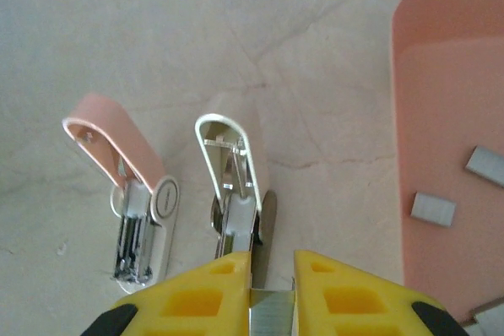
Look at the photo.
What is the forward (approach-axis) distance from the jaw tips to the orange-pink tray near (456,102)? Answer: 3.7 inches
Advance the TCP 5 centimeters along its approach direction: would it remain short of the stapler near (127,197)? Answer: yes
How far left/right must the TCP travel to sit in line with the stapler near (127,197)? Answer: left: 3.0 inches
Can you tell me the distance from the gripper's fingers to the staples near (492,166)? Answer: 4.9 inches
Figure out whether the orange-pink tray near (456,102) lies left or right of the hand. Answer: right
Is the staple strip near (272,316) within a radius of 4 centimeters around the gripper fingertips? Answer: yes
